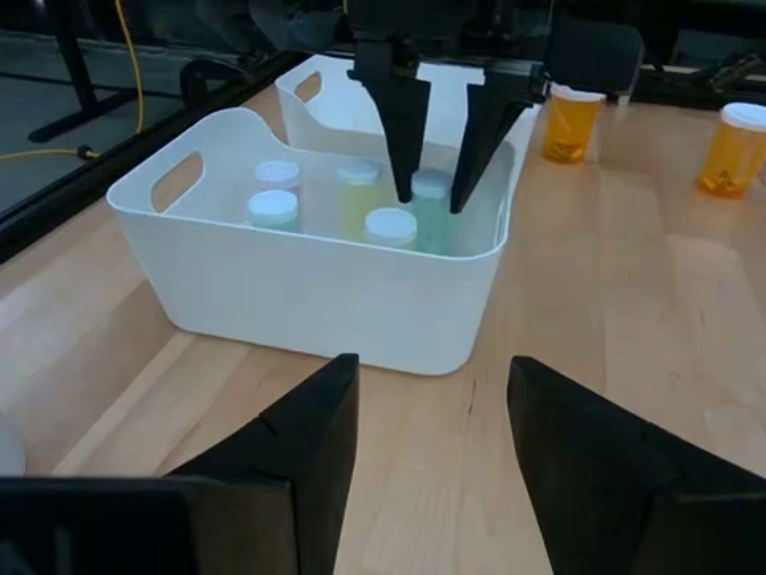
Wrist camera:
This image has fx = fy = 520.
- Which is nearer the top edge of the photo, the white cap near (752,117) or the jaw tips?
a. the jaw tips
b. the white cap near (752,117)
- b. the white cap near (752,117)
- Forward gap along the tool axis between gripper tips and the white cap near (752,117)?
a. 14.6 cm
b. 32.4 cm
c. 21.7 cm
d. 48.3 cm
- b. 32.4 cm
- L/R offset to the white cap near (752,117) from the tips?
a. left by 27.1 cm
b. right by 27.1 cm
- b. right by 27.1 cm
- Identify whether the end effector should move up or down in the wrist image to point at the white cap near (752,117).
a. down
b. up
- b. up
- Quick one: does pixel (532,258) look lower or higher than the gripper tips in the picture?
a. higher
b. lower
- a. higher
